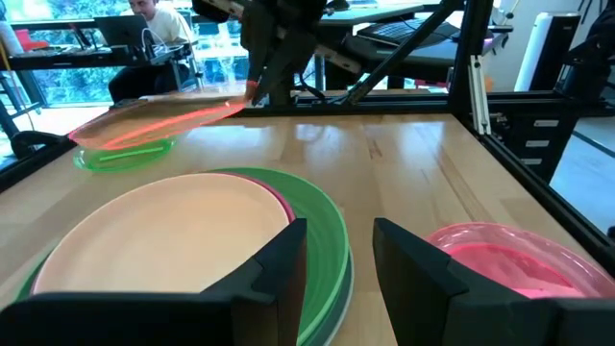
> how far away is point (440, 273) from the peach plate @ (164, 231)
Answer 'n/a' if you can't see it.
281 mm.
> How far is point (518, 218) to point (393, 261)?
337 mm.
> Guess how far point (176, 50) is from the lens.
1960 mm.
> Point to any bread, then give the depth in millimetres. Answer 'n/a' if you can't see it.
n/a
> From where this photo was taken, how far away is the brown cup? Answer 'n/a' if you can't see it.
n/a
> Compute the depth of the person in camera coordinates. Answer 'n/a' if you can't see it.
1944 mm.
